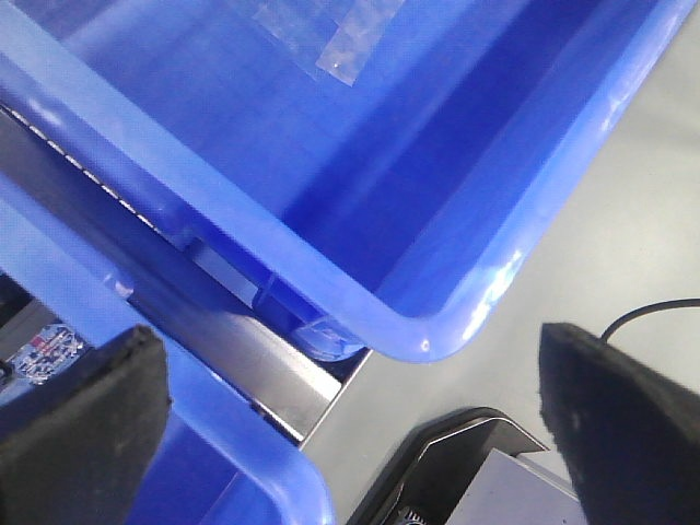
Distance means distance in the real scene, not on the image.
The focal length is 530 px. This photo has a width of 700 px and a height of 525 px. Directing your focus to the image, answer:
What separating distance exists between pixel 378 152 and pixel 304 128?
5.5 centimetres

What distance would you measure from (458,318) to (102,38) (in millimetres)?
303

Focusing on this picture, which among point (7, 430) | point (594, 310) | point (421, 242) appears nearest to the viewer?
point (7, 430)

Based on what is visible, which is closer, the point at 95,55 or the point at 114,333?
the point at 114,333

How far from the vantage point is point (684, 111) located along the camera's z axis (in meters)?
1.393

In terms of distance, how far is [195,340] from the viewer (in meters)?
0.304

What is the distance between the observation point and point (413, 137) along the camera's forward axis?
1.273ft

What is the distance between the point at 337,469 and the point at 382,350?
0.917 metres

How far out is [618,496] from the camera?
0.262 ft

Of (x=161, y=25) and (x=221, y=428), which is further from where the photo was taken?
(x=161, y=25)

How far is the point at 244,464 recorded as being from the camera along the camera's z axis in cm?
16.4

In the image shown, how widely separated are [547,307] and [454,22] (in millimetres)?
898

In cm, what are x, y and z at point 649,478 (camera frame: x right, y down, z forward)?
(4.0, 3.3, 7.3)

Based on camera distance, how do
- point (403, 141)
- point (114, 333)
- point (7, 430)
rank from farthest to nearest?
1. point (403, 141)
2. point (114, 333)
3. point (7, 430)

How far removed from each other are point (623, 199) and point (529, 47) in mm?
1001

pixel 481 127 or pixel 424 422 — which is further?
pixel 424 422

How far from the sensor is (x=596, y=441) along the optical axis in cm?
8.4

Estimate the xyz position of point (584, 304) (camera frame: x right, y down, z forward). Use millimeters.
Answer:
(518, 147, 1196)

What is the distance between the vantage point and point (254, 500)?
23.8 cm

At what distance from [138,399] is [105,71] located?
1.041ft

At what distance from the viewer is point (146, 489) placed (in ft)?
0.968

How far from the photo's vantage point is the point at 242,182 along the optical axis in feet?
1.154

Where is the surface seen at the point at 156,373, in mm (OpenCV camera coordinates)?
(-34, 23, 93)
